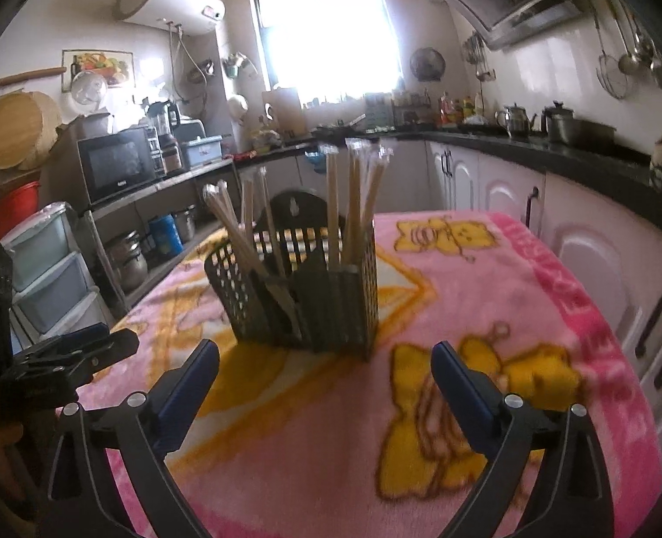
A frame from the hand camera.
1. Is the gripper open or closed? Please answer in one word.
Open
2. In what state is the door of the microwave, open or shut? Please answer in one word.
Shut
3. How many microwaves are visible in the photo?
One microwave
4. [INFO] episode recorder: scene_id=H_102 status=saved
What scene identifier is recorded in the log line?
The recorded scene identifier is H_102.
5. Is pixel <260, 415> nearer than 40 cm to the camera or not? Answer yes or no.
Yes
